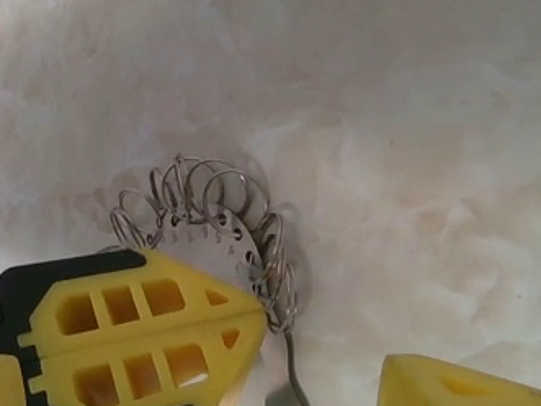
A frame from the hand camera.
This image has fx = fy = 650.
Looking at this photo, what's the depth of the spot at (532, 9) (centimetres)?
Roughly 14.8 cm
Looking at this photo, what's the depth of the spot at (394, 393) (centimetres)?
Roughly 9.2 cm
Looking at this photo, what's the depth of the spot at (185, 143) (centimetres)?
Roughly 24.2 cm
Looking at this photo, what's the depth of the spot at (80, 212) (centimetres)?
Roughly 30.3 cm
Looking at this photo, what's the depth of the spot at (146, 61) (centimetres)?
Roughly 26.2 cm
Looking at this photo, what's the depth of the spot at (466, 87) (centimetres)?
Roughly 16.0 cm
